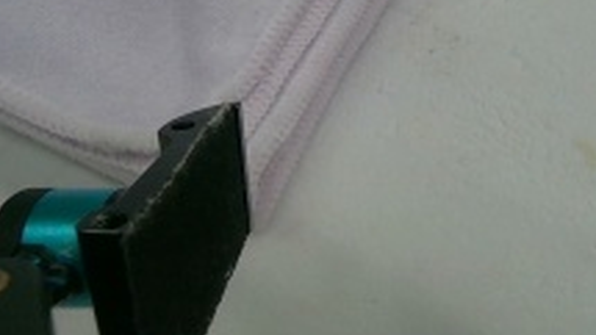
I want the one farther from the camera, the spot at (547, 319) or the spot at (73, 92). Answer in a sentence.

The spot at (73, 92) is further away.

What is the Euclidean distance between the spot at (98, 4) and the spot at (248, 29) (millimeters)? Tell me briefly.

roughly 46 mm

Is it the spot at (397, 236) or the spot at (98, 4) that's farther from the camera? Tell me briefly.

Probably the spot at (98, 4).

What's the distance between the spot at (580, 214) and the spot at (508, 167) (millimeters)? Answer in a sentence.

It's about 24 mm.

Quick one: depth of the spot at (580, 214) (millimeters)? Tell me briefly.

Maybe 157 mm.

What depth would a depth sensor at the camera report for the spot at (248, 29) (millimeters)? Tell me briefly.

Close to 190 mm.

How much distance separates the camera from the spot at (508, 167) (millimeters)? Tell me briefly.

168 mm from the camera.

